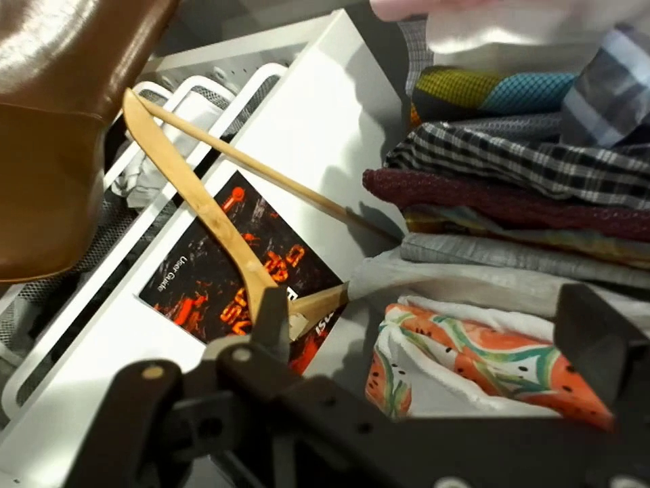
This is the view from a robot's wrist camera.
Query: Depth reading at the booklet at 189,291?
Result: around 18.2 inches
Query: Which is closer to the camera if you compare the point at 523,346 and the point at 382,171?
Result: the point at 523,346
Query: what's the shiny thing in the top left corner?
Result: it's a smooth, glossy brown object with a curved edge, but it's not clear exactly what it is.
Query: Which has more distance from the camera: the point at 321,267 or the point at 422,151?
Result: the point at 321,267
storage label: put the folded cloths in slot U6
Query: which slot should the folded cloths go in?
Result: they should go in slot U6.
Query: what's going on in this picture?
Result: a gripper is reaching in near a wooden hanger and a dark user guide, with a stack of folded fabrics on the right and wire baskets on the left.
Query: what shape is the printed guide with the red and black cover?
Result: flat and rectangular
